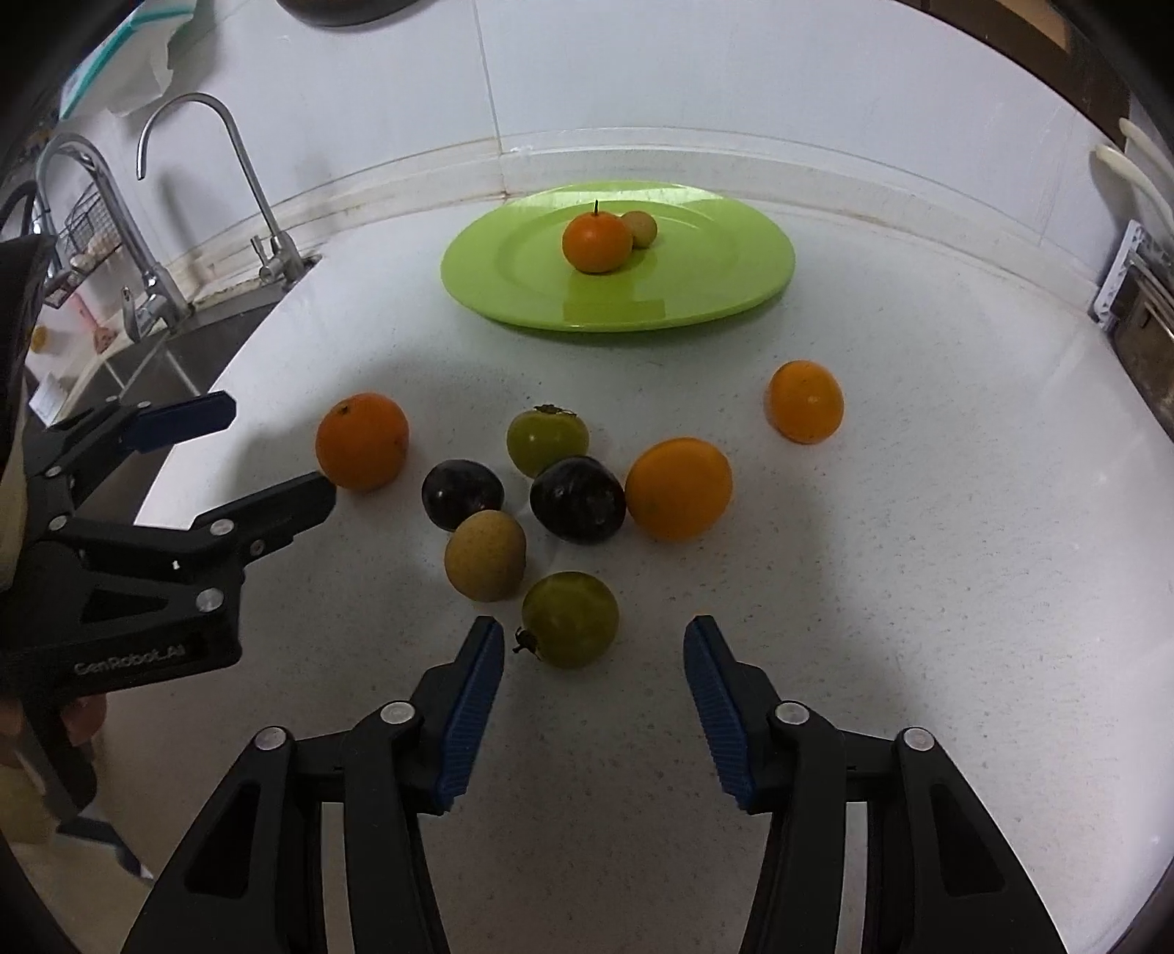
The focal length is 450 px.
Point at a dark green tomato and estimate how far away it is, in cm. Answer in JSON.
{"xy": [577, 498], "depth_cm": 13.8}
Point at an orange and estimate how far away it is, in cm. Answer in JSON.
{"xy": [360, 445], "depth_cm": 15.5}
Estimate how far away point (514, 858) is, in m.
0.102
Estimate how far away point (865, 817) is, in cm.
9.6
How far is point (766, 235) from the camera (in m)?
0.241
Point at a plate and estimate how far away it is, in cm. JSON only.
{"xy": [715, 260], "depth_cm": 24.1}
